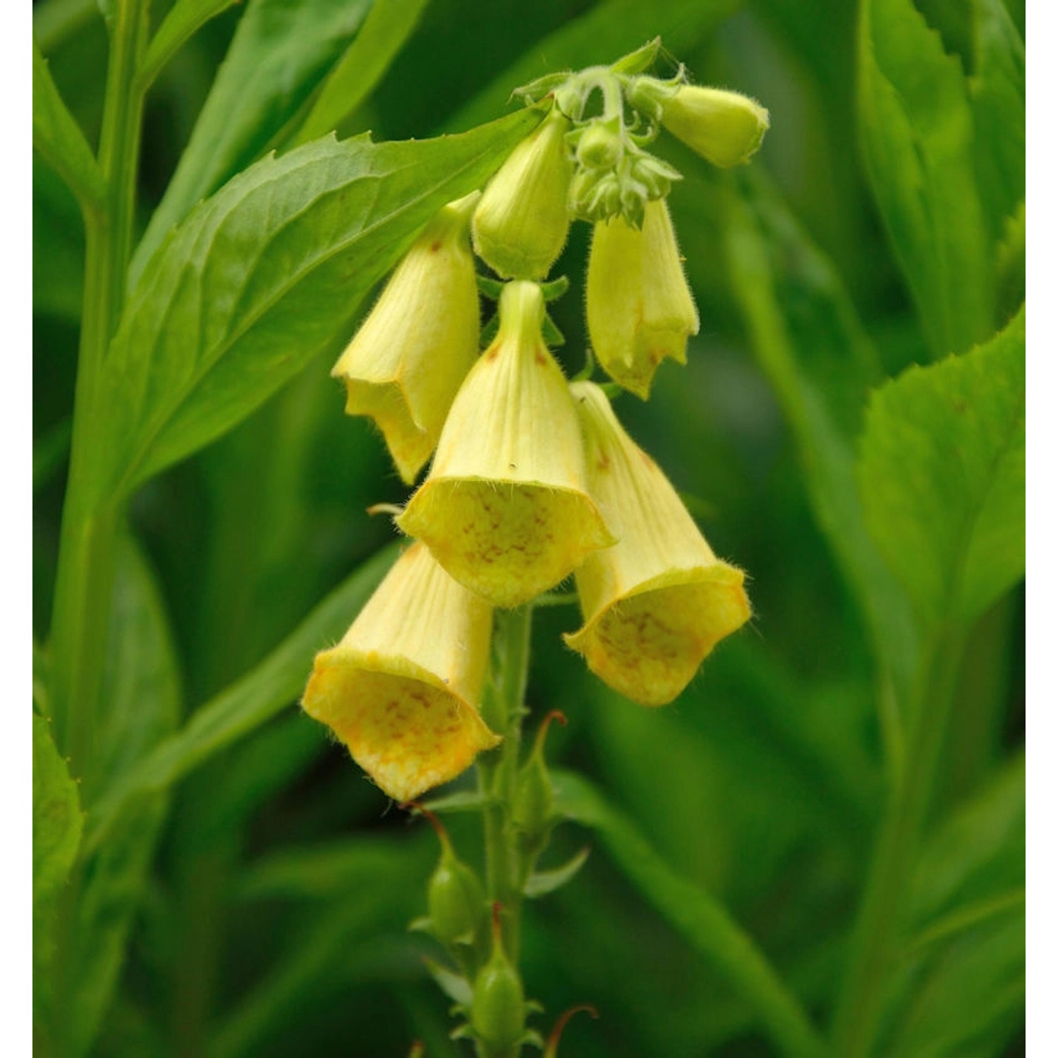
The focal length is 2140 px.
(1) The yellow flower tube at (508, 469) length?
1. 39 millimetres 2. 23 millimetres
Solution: 1
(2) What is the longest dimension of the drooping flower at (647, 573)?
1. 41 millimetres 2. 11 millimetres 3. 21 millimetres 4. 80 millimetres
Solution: 1
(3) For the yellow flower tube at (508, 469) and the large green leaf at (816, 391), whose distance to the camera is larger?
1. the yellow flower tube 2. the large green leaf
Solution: 2
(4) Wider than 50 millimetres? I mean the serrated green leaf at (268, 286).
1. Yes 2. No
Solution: 2
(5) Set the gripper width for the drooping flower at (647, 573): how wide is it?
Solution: 21 millimetres
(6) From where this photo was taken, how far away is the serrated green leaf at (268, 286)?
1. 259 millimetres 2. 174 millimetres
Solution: 1
